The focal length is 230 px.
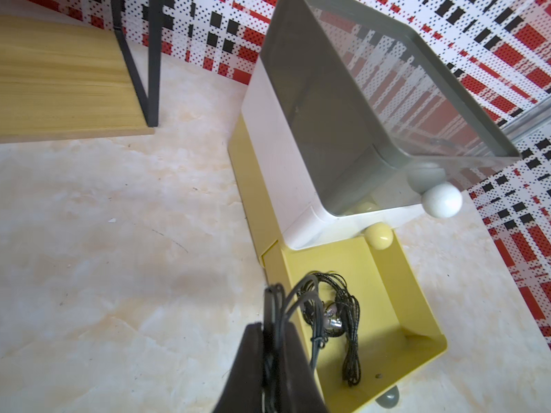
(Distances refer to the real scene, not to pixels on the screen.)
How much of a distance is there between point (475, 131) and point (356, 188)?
0.599ft

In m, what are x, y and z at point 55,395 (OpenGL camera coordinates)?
(-0.172, -0.138, -0.176)

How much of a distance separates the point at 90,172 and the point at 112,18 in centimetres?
30.2

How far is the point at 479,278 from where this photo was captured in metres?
0.490

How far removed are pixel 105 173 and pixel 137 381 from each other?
0.210 meters

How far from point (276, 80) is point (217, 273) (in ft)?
0.681

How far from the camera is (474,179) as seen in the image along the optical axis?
0.718 ft

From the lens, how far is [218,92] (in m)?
0.421

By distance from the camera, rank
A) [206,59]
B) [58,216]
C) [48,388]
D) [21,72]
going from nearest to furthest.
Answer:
[48,388] → [58,216] → [21,72] → [206,59]

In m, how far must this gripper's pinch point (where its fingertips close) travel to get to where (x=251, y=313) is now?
0.186

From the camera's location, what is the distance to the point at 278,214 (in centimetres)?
24.5

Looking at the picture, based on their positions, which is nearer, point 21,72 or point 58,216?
point 58,216

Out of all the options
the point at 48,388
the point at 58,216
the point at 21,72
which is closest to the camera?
the point at 48,388

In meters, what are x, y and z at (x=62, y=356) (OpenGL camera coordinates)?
(-0.177, -0.117, -0.188)

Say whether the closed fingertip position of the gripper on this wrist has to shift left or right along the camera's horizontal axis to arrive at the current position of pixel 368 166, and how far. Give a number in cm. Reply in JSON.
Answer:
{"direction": "right", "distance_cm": 6.0}

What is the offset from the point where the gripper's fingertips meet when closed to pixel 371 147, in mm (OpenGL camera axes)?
(60, 82, -44)

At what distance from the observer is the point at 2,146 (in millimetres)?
238

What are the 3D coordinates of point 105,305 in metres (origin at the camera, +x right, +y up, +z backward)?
(-0.161, -0.087, -0.215)

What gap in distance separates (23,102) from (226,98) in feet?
0.886

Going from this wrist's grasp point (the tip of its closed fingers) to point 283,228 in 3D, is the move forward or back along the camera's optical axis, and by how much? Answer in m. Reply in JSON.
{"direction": "forward", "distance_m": 0.142}

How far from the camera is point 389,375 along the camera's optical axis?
26.3 centimetres

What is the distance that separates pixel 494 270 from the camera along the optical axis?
20.84 inches

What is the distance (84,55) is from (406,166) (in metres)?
0.431

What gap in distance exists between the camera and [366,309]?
33.4 cm

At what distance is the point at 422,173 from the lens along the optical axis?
162mm

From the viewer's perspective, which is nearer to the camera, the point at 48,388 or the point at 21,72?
the point at 48,388

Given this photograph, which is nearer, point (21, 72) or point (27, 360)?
point (27, 360)
